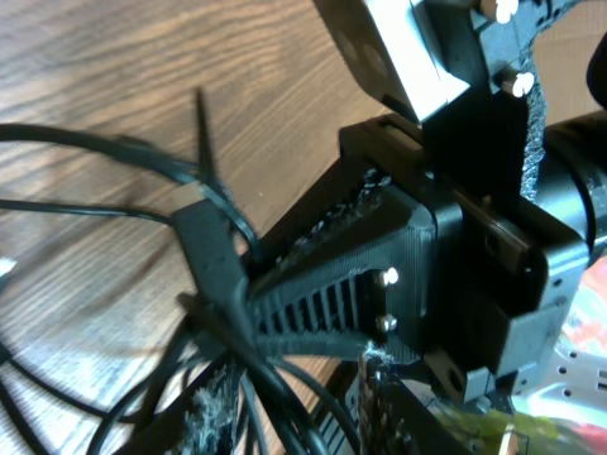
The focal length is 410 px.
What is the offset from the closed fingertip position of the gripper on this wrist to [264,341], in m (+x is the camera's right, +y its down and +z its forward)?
(-0.012, 0.003, 0.039)

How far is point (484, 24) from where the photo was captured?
0.292 feet

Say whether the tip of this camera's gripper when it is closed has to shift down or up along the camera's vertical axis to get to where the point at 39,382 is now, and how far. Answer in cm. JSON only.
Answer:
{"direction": "down", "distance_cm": 4.9}

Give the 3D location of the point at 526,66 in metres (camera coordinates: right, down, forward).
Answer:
(0.054, -0.039, 0.098)

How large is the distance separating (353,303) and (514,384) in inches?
2.20

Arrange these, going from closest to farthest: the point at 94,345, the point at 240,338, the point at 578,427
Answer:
the point at 240,338 < the point at 94,345 < the point at 578,427

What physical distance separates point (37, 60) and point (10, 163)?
0.179ft

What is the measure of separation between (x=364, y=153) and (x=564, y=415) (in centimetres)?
32.3

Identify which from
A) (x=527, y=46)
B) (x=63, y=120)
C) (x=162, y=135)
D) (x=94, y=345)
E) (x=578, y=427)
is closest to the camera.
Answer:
(x=527, y=46)

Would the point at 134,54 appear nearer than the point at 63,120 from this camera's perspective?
No

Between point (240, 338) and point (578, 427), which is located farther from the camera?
point (578, 427)

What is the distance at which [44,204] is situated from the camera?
214 millimetres

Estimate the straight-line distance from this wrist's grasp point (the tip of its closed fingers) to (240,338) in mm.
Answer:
35

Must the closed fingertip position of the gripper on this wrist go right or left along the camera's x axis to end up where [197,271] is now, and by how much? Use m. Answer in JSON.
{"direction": "left", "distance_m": 0.030}

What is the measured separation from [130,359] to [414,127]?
220 mm

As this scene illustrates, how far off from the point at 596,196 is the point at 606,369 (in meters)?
0.287

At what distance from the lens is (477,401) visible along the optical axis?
13.4cm

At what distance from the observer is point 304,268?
123 millimetres

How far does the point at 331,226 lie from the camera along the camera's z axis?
129 millimetres

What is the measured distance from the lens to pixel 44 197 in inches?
8.43

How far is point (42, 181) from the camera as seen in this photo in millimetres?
213

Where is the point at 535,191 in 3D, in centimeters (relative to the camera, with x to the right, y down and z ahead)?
(7.1, -1.1, 12.5)

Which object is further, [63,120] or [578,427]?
[578,427]

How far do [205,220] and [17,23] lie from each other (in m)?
0.166

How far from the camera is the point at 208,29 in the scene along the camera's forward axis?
0.286 metres

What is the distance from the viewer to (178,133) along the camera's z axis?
0.274 meters

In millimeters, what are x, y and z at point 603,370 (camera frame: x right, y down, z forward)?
(252, 120, 340)
